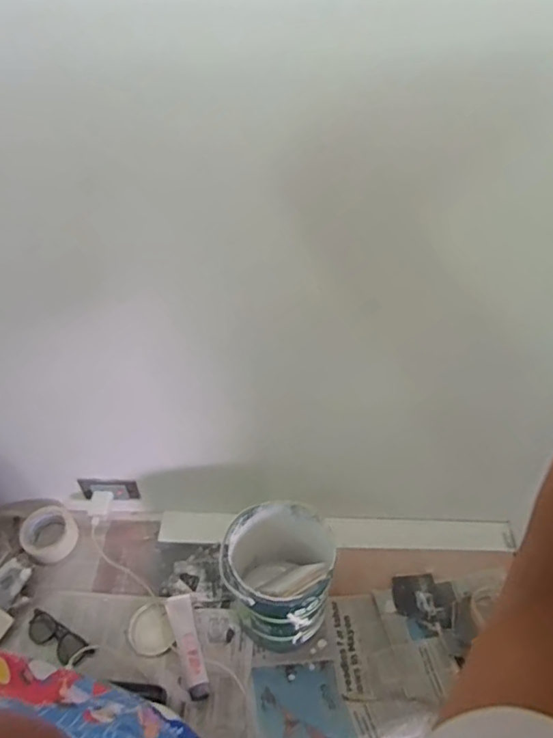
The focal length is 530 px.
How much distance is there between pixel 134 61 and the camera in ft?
1.924

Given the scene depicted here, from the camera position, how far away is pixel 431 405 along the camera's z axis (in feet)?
2.990

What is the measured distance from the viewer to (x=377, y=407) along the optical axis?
940 mm

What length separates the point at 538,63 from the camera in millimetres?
534

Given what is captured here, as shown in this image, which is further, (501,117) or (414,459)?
(414,459)

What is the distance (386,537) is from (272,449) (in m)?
0.296

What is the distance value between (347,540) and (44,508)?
2.044ft

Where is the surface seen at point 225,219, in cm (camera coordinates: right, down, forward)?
(-7.4, -21.7, 76.3)

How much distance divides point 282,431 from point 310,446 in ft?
0.199

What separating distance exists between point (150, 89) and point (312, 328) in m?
0.415

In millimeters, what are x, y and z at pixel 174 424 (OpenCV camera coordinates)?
(-200, 108, 1036)

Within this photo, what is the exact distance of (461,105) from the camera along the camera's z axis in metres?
0.594

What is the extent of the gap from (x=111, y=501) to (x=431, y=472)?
2.085ft

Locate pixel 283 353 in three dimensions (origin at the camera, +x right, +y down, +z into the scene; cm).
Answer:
(1.2, -2.6, 91.0)

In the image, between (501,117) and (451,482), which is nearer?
(501,117)

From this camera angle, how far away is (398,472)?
3.277 feet

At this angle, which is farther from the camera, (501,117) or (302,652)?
(302,652)

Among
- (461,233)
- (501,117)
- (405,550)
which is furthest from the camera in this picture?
(405,550)

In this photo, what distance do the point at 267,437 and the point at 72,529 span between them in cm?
44.3

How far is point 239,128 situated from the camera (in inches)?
25.91

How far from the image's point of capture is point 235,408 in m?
0.999

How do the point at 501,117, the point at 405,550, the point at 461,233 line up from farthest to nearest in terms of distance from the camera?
the point at 405,550 > the point at 461,233 > the point at 501,117

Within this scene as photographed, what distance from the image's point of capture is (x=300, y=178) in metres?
0.706
